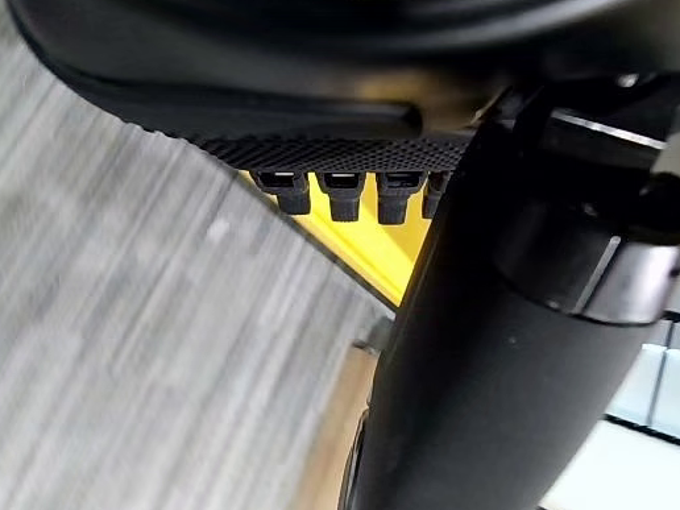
Q1. Pick the nearer of the point at (220, 273) and the point at (403, 414).
A1. point at (403, 414)

Q2. Tell me the distance between the camera and the point at (88, 77). Report lengths in centimeters.
A2. 5.6

Q3. Which is more close to camera, the point at (394, 345) or the point at (166, 332)?
A3. point at (394, 345)

Q4. Guess how far the point at (533, 476) is from the lens. Report lengths in centimeters.
A4. 7.3

Q5. Tell me the distance between the camera and the point at (113, 372). Report lengths in centimeters.
A5. 76.4

Q6. Length of the straight line joining the point at (166, 332) and the point at (220, 273)? Report lengths in centimeters.
A6. 15.3

Q7. What's the spatial distance between the point at (113, 372) and the point at (88, 77)? Report lengths in centimeters.
A7. 83.3

